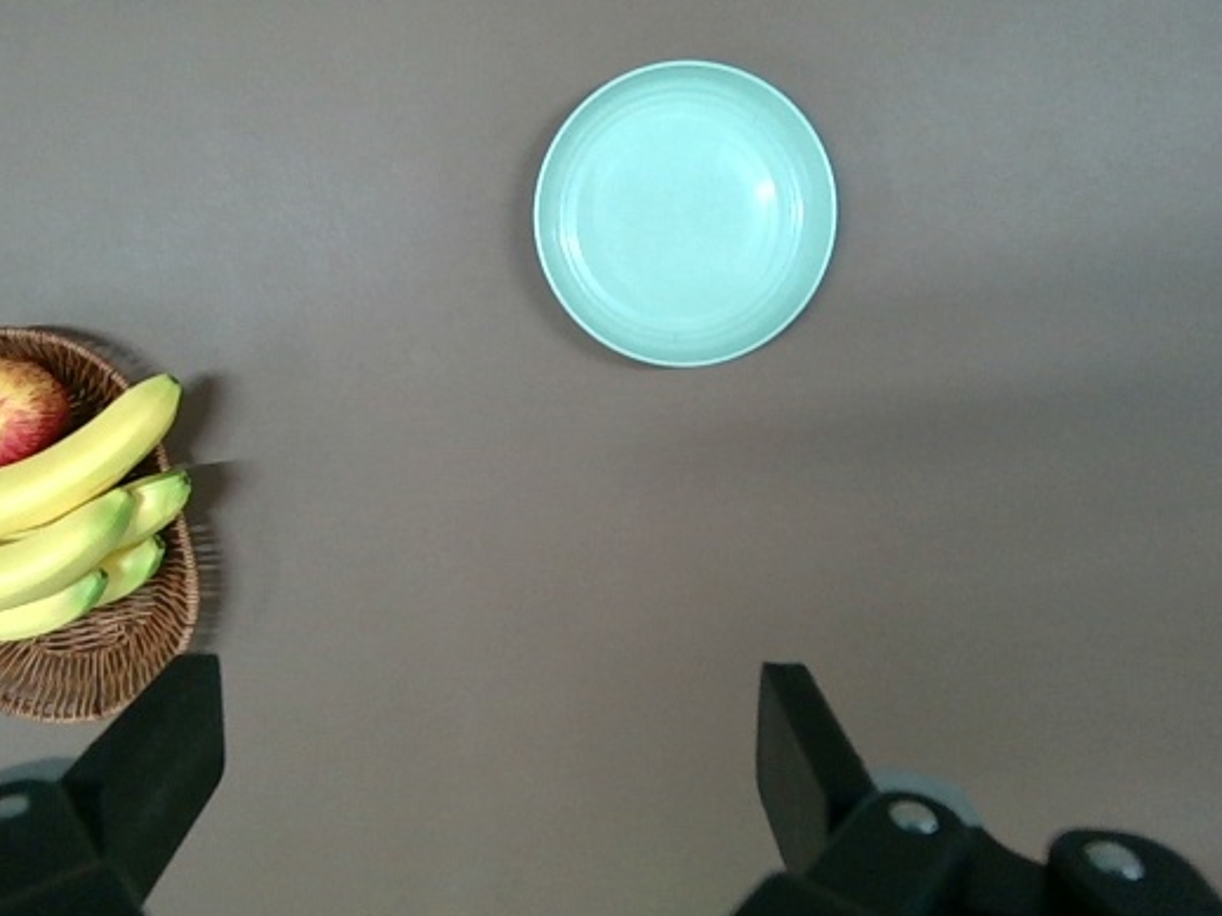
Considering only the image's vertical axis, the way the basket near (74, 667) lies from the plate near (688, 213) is down.
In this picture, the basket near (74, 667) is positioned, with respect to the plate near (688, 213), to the left.
